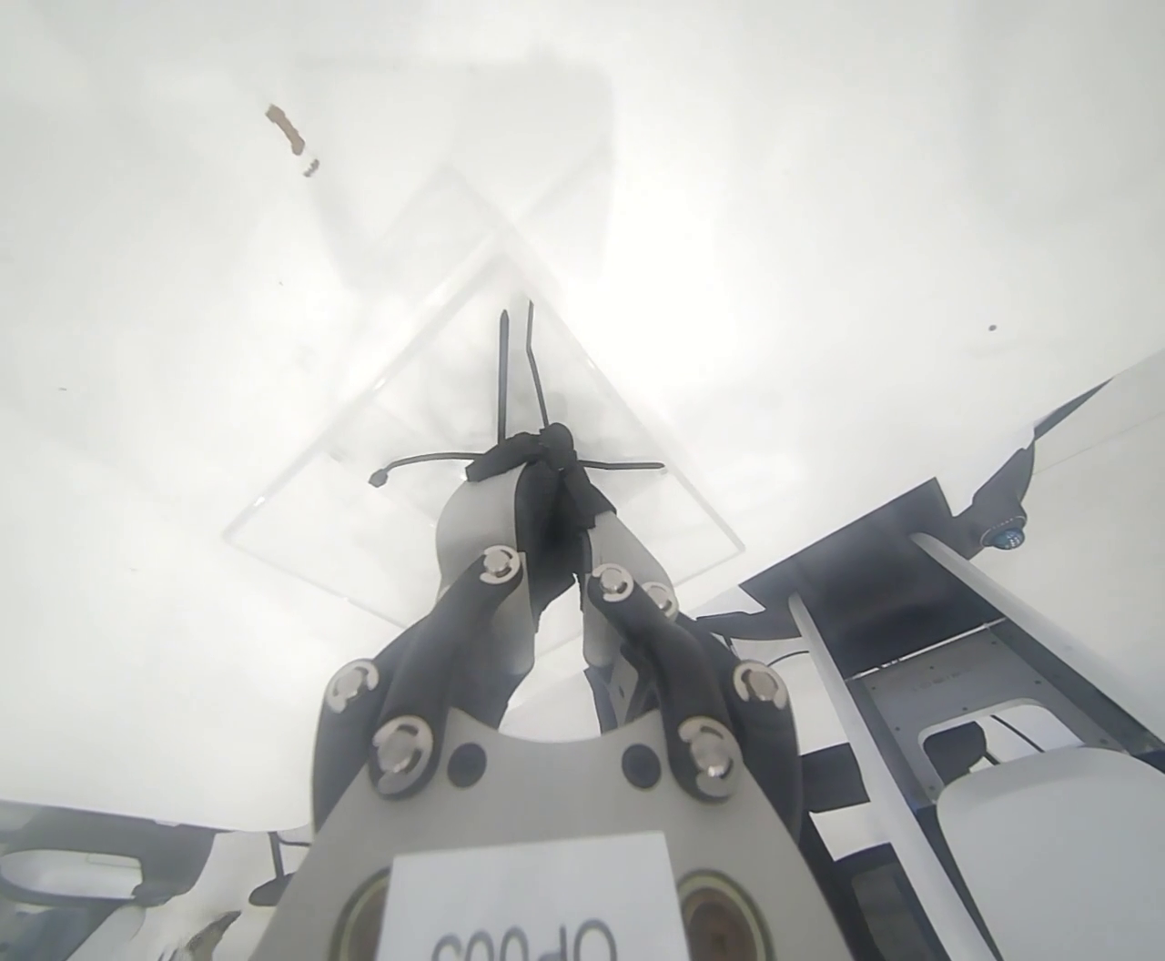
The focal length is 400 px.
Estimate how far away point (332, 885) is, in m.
0.05
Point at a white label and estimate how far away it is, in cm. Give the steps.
Position in the image: (588, 899)
Opposite edges: (388, 896), (676, 896)
Span in pixels = 676 - 388 = 288 px
Actual span: about 3.3 cm
Distance = focal length * actual span / span in pixels = 400 * 3.3 / 288 = 4.6 cm
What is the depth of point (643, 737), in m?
0.06
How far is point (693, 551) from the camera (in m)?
0.17
